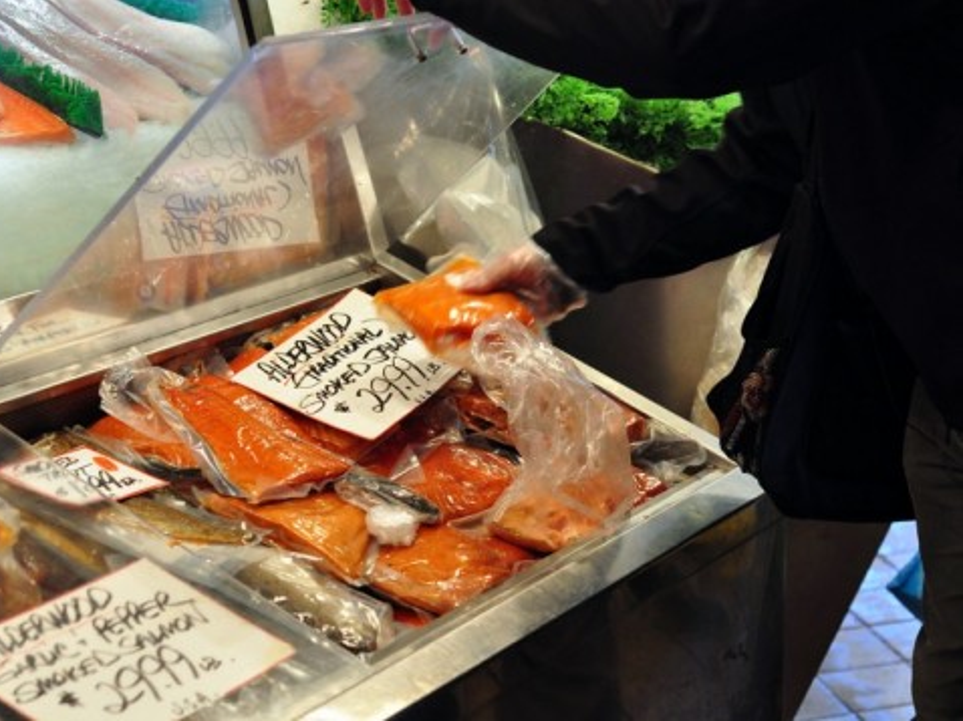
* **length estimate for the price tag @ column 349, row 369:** 24 centimeters
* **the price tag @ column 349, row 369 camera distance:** 203 centimeters
